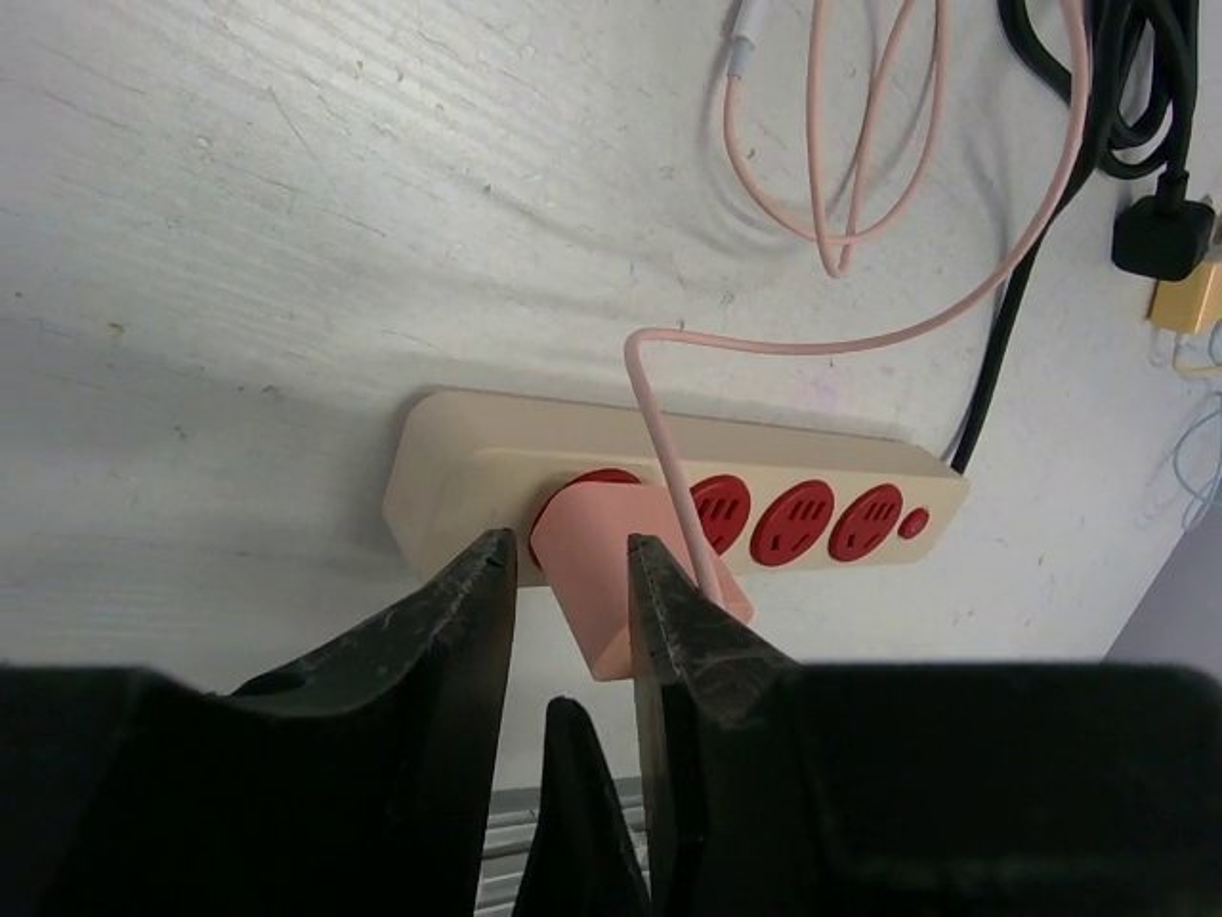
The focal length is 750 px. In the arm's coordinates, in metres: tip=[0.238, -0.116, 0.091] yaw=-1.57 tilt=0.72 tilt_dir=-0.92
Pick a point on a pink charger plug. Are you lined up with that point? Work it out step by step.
Pink charger plug: at (579, 539)
Going straight down, the gripper lands at: (472, 468)
Gap right in the image ≈ 0.016 m
Gap up in the image ≈ -0.015 m
Image right, in the arm's axes = (cos(yaw), sin(yaw)) = (cos(-1.57), sin(-1.57)) = (0.001, -1.000)
Image up, in the arm's axes = (-sin(yaw), cos(yaw)) = (1.000, 0.001)
Move = gap right × image right + gap up × image up = 0.016 × (0.001, -1.000) + (-0.015) × (1.000, 0.001) = (-0.015, -0.016) m
New position = tip + move = (0.238, -0.116) + (-0.015, -0.016) = (0.223, -0.132) m
Distance to move = √((-0.015)² + (-0.016)²) = 0.022 m
Lined up (within 0.02 m)? 0.022 ≥ 0.02, so no
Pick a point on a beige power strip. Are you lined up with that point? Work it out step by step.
Beige power strip: at (787, 497)
Going straight down, the gripper lands at: (472, 468)
Gap right in the image ≈ 0.110 m
Gap up in the image ≈ -0.041 m
Image right, in the arm's axes = (cos(yaw), sin(yaw)) = (cos(-1.57), sin(-1.57)) = (0.001, -1.000)
Image up, in the arm's axes = (-sin(yaw), cos(yaw)) = (1.000, 0.001)
Move = gap right × image right + gap up × image up = 0.110 × (0.001, -1.000) + (-0.041) × (1.000, 0.001) = (-0.041, -0.110) m
New position = tip + move = (0.238, -0.116) + (-0.041, -0.110) = (0.197, -0.226) m
Distance to move = √((-0.041)² + (-0.110)²) = 0.117 m
Lined up (within 0.02 m)? 0.117 ≥ 0.02, so no
